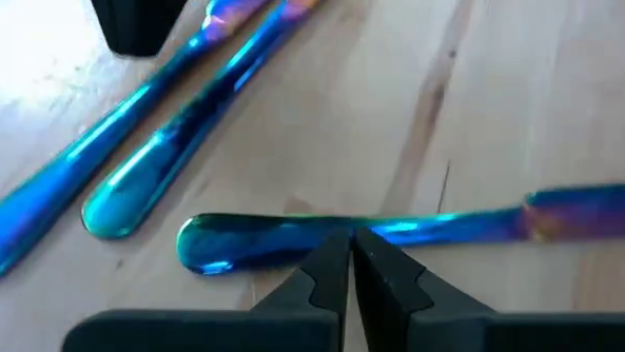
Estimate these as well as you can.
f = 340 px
Please tell me the depth of the spot at column 449, row 206 as seen from the camera.

0.141 meters.

Please tell me the depth of the knife handle at column 295, row 239 as seen from the camera.

0.129 meters.

Please tell me the depth of the spot at column 532, row 280 as seen from the camera.

0.131 meters.

Please tell me the depth of the spot at column 258, row 6 as seen from the camera.

0.173 meters.

Please tell me the depth of the spot at column 86, row 114 as seen from the camera.

0.145 meters.

